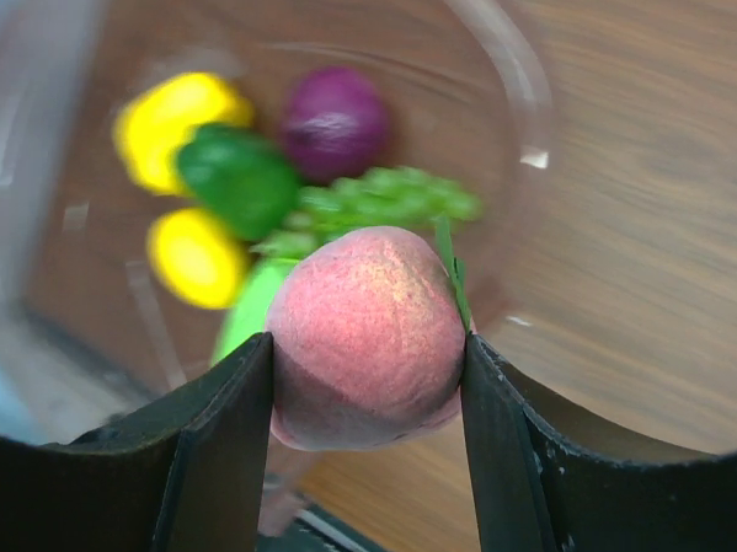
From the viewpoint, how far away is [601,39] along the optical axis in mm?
316

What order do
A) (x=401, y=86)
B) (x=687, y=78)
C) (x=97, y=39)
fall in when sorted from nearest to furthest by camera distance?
(x=687, y=78)
(x=401, y=86)
(x=97, y=39)

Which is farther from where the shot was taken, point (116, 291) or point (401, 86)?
point (116, 291)

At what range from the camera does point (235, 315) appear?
378mm

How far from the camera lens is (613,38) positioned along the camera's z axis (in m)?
0.314

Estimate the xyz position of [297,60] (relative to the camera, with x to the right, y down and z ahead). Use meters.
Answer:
(-0.057, -0.171, 0.386)

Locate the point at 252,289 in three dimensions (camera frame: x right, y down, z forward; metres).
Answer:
(-0.089, 0.010, 0.371)

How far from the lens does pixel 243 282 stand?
38.2cm

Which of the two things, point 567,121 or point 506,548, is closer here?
point 506,548

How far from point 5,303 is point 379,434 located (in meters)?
0.575

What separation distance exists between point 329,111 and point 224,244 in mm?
132

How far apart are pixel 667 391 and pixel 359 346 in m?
0.293

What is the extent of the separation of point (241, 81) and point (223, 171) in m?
0.121

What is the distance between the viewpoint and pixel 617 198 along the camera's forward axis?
0.322m

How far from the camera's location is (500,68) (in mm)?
338

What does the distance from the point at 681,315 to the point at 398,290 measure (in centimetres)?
27.4

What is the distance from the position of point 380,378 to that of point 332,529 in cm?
35.9

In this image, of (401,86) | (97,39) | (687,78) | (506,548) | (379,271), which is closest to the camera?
(506,548)

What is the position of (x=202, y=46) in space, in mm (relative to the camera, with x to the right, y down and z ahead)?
(-141, -195, 412)

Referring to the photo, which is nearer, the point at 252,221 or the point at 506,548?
the point at 506,548

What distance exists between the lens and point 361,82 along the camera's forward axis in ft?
1.068

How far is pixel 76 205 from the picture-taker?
1.569 ft

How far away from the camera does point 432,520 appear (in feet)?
1.283
